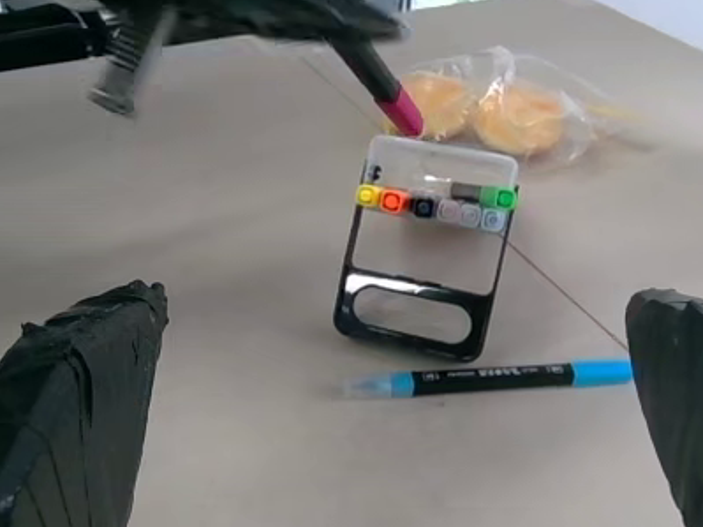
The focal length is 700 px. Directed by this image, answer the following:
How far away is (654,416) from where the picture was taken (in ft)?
0.314

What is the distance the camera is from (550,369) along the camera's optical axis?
352 millimetres

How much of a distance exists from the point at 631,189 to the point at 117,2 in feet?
1.306

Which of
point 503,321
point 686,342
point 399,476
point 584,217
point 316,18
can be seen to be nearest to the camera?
point 686,342

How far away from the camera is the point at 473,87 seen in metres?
0.533

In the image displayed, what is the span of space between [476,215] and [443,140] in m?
0.204

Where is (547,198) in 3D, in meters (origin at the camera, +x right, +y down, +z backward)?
(0.135, -0.045, -0.489)

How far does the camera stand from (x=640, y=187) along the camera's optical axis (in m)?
0.504

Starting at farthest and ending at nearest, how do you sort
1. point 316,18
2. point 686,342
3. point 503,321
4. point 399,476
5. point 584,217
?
point 584,217
point 503,321
point 399,476
point 316,18
point 686,342

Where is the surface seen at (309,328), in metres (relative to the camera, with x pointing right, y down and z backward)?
(-0.023, 0.035, -0.371)

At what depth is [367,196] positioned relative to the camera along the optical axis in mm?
334

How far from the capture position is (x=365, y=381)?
345mm

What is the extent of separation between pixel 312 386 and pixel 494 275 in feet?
0.373

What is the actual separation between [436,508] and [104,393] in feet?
0.792

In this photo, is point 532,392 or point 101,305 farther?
point 532,392

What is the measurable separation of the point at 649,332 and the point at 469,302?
0.845ft

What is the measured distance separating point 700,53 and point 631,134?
23.7 cm

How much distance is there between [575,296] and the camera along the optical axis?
0.404 m

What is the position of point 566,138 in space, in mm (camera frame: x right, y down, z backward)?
(158, -92, -518)

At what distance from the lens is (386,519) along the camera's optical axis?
287mm

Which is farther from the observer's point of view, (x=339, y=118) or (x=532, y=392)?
(x=339, y=118)

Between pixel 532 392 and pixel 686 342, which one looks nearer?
pixel 686 342

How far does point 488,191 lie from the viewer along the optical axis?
0.338 m
